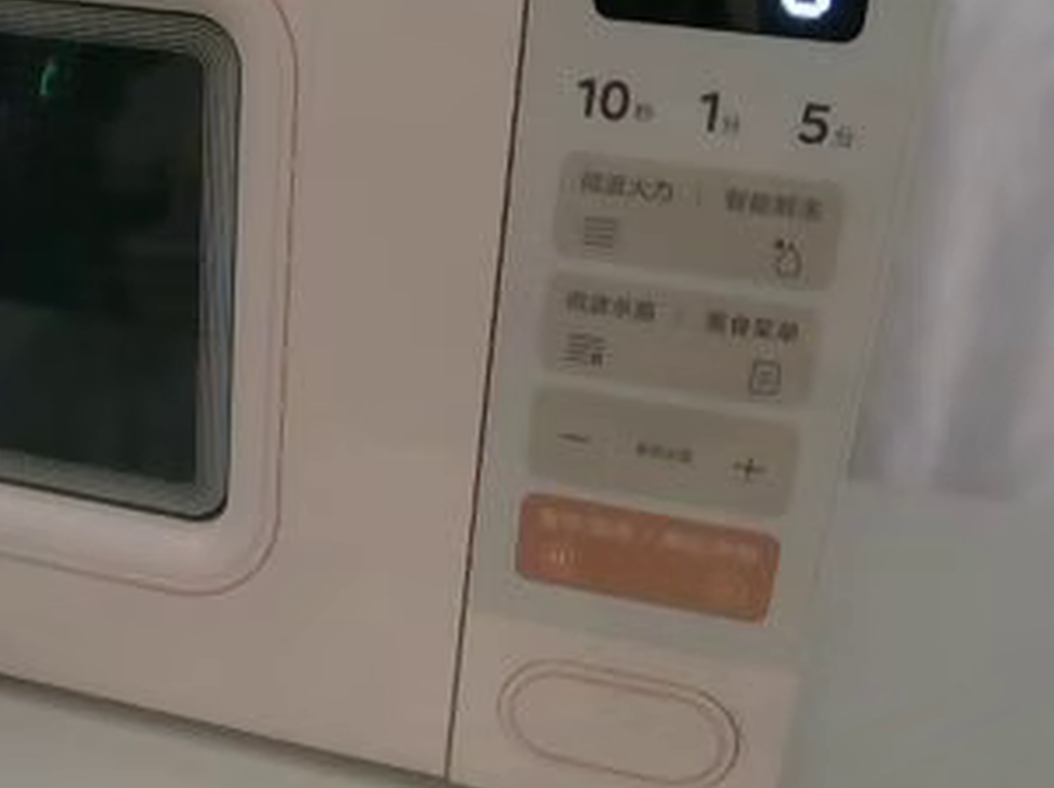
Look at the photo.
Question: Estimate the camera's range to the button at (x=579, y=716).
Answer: approximately 33.5 cm

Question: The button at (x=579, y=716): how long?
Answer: approximately 5.7 cm

